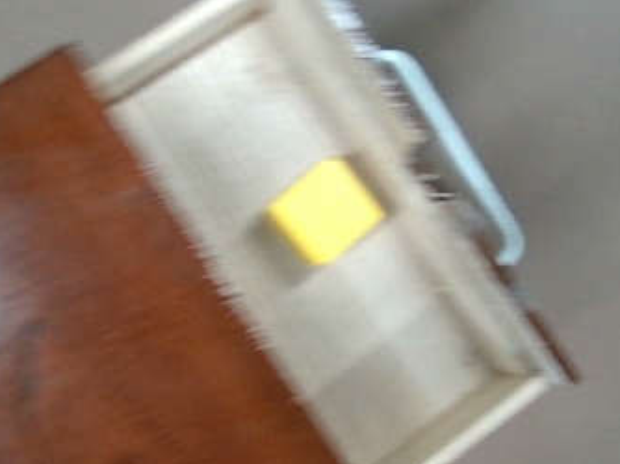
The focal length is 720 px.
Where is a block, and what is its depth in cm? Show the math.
Location: (325, 212)
Edge pixels: (289, 243), (363, 181)
Size in pixels = √((363 − 289)² + (243 − 181)²) = 97 px
Real size ≈ 6.1 cm
Depth = focal length × real size ÷ size in pixels = 720 × 6.1 ÷ 97 = 45.3 cm
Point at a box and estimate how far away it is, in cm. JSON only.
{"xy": [17, 375], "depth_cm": 37.7}
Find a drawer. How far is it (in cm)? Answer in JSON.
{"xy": [426, 360], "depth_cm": 50.0}
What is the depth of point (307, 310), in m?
0.488
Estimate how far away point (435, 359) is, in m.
0.501
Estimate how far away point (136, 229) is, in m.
0.382
